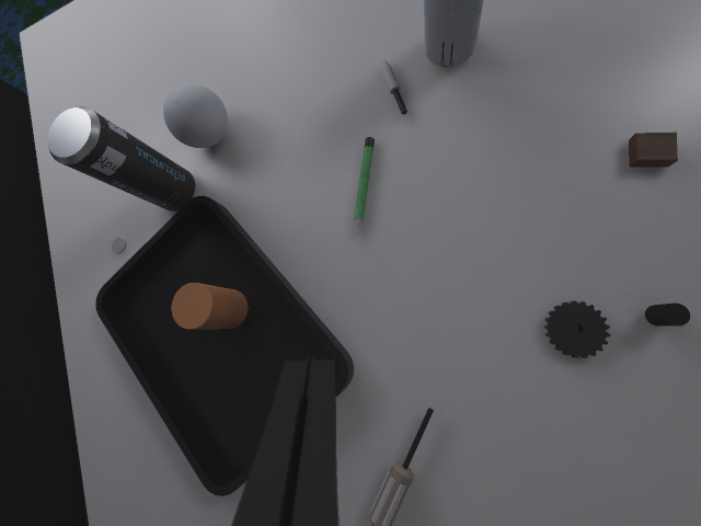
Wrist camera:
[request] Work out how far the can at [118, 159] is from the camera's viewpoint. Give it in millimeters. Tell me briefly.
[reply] Around 317 millimetres.
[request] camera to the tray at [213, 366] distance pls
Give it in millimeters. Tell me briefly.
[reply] Roughly 373 millimetres from the viewpoint.
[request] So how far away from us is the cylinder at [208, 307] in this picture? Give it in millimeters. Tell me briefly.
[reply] Close to 315 millimetres.
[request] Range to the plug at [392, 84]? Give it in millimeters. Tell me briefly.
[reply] Looks like 374 millimetres.
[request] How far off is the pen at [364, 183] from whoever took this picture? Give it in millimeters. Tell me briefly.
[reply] Around 364 millimetres.
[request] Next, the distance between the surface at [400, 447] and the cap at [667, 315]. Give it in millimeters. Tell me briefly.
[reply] Roughly 242 millimetres.
